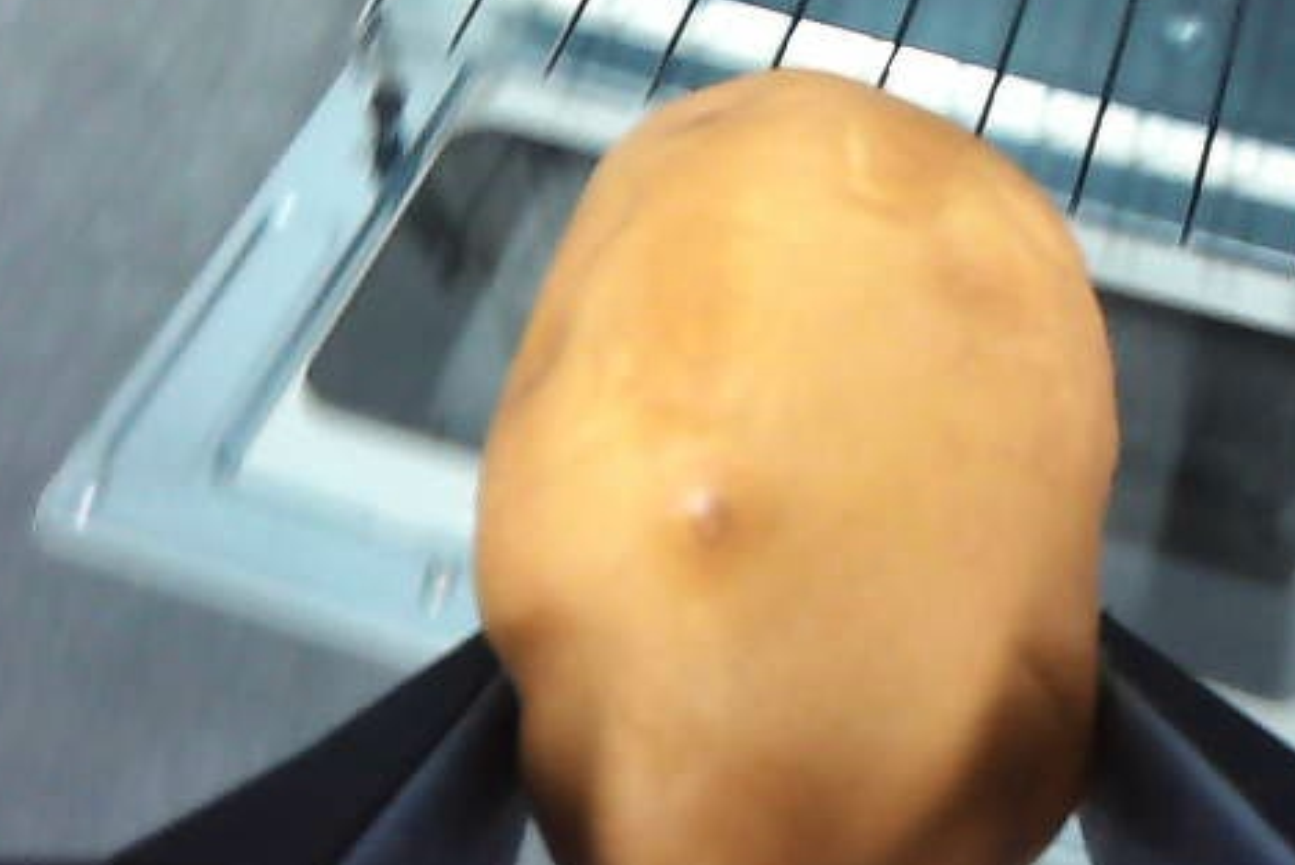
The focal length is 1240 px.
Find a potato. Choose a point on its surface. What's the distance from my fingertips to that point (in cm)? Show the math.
Where the fingertips would meet: at (818, 634), depth ≈ 13.4 cm
Potato: at (799, 509), depth ≈ 9.1 cm
Ahead = object depth - fingertip depth = 9.1 - 13.4 = -4.3 cm
Right of the fingertips ≈ -0.1 cm
Down from the fingertips ≈ -1.7 cm
Total distance = sqrt(ahead^2 + right^2 + down^2) = sqrt((-4.3)^2 + (-0.1)^2 + (-1.7)^2) = 4.6 cm
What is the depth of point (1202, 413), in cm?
30.9
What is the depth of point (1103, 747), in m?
0.12
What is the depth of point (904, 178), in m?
0.10
